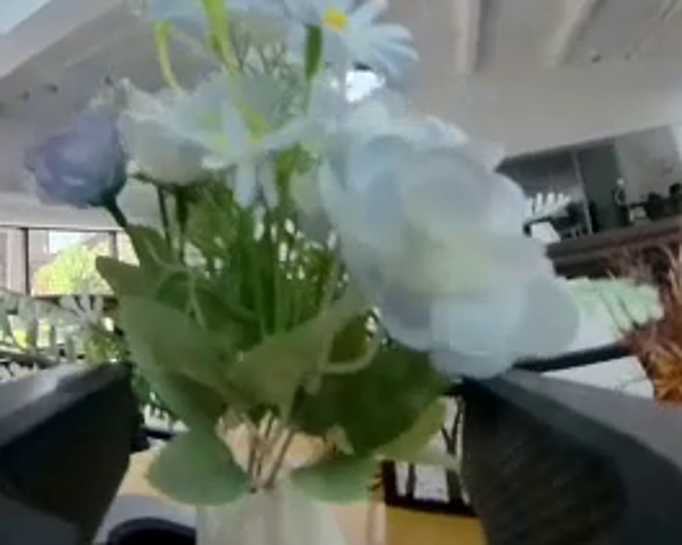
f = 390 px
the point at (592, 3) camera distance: 3.3 m
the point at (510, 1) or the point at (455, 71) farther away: the point at (455, 71)
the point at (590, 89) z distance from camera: 4.8 m
